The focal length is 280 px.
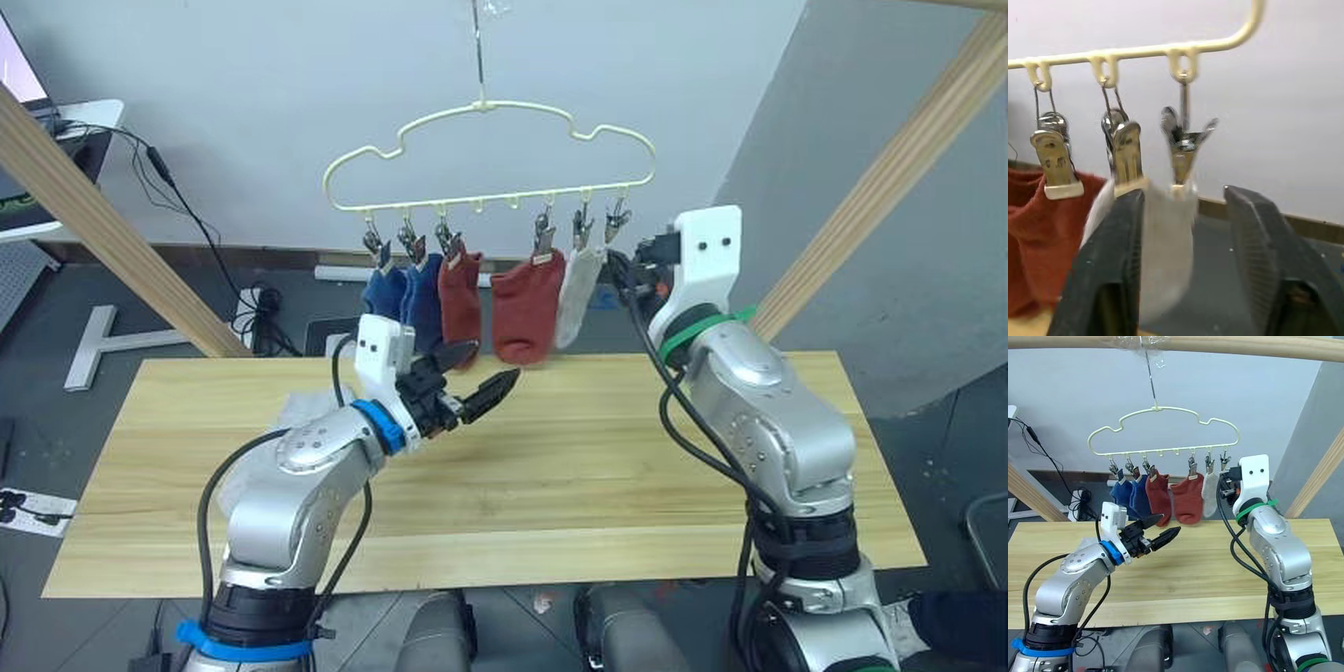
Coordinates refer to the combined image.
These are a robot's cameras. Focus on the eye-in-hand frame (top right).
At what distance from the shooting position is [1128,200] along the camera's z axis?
0.278ft

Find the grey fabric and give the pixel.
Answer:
(1165, 237)

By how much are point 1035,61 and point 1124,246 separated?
0.157 meters

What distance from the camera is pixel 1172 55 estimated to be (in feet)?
0.552

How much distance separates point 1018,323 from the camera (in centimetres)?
26.4

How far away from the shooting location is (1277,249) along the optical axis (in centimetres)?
6.7

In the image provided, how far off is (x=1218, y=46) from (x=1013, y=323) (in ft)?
1.026

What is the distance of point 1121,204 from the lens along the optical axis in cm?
8.3

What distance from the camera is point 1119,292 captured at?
0.060 metres

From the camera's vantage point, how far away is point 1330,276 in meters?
0.064

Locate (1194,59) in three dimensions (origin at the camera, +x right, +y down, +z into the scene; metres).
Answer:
(0.011, -0.068, 0.172)

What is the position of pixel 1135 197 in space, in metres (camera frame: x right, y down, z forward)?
(-0.013, 0.010, 0.088)

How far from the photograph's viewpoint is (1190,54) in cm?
17.0
